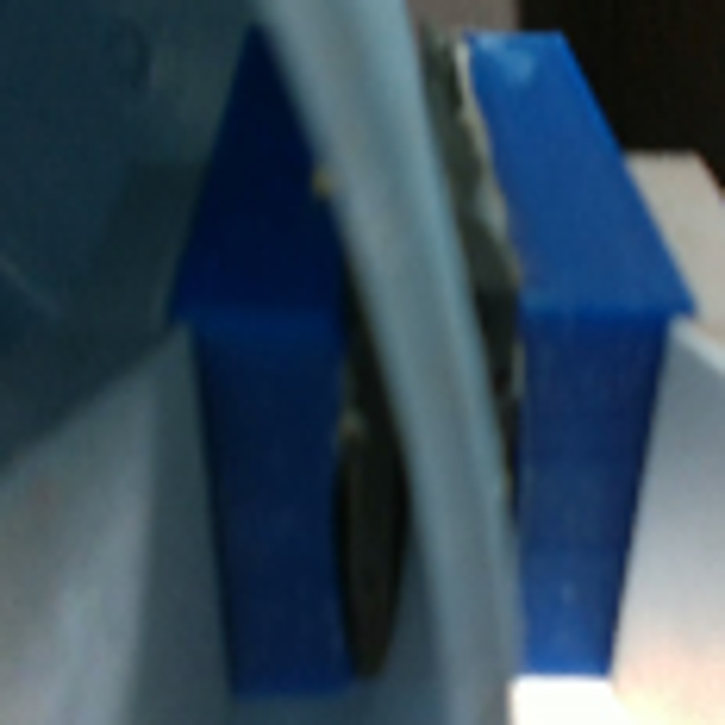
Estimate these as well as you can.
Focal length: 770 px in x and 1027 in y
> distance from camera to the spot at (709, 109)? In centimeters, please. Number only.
64.8
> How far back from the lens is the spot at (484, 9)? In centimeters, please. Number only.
61.1
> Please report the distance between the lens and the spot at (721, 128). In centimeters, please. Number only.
65.1
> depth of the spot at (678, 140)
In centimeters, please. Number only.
65.6
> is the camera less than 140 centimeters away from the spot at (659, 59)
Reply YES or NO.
YES
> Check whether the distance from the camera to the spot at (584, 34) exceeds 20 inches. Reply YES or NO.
YES
